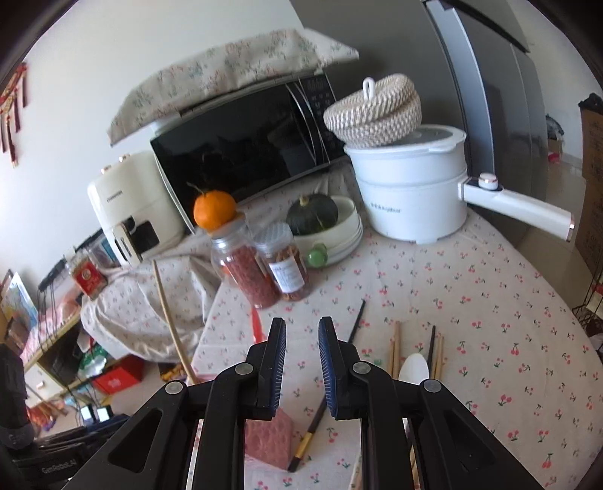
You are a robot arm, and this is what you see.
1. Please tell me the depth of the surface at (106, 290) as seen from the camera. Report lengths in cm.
About 49.9 cm.
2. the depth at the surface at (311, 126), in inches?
The camera is 19.0 in from the surface at (311, 126).
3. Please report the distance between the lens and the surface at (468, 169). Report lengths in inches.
Roughly 16.3 in.
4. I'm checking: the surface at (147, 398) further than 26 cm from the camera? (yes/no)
Yes
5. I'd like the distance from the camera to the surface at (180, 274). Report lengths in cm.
51.9 cm, roughly.
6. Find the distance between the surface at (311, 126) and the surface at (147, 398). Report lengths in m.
Estimated: 1.062 m.
